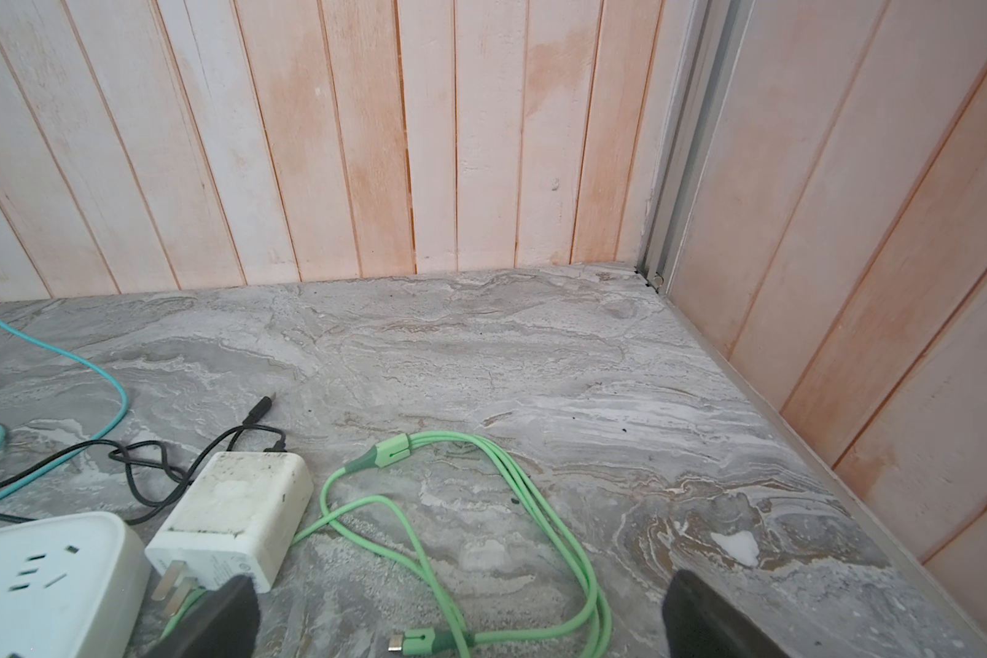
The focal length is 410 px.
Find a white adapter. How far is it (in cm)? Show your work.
Pixel: (237, 510)
Edge pixels: (177, 504), (285, 552)
Apparent span = √((285 - 177)² + (552 - 504)²) = 118 px
Physical span ≈ 5.7 cm
Distance from the camera = focal length × physical span / apparent span = 410 × 5.7 / 118 = 19.8 cm
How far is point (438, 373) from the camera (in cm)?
32.6
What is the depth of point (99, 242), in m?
0.455
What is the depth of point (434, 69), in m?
0.392
